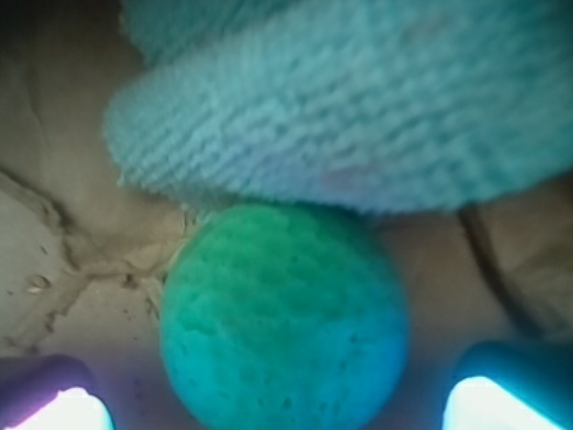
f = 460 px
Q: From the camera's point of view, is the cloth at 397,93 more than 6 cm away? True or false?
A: false
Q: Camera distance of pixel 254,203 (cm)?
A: approx. 6.9 cm
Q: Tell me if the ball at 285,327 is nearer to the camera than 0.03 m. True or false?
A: false
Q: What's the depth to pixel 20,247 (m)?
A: approx. 0.093 m
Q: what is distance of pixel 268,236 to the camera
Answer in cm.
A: approx. 6.5 cm
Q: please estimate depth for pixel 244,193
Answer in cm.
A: approx. 6.8 cm
